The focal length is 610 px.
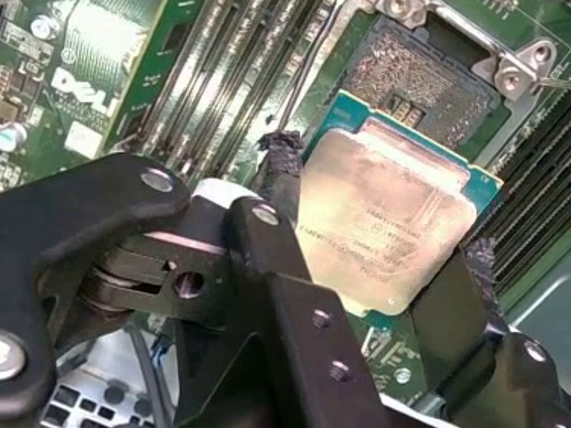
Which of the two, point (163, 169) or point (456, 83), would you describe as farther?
point (456, 83)

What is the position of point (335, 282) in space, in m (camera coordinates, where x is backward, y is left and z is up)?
(-0.151, -0.013, -0.017)

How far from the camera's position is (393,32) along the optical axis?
0.203 m

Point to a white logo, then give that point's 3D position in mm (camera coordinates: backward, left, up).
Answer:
(81, 86), at (-226, 73, 46)

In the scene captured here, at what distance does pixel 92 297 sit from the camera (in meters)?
0.100

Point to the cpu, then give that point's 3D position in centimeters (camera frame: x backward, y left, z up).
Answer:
(389, 220), at (-14.2, -2.4, -0.2)

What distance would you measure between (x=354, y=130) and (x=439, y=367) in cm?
5.7

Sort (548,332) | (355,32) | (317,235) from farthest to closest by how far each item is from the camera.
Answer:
(548,332) > (355,32) > (317,235)

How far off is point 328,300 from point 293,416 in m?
0.023

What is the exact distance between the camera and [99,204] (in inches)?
3.67

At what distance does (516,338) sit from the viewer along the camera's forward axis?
120 mm

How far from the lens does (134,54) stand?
219 millimetres

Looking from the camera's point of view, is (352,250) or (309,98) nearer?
(352,250)

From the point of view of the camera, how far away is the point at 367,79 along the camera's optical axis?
0.212 m

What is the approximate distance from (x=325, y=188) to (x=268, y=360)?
2.58 inches

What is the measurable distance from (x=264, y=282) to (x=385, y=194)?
0.190 ft

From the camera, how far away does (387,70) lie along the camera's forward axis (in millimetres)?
210

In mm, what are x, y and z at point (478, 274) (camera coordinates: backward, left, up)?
(-140, -46, -14)

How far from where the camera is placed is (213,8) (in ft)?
0.670
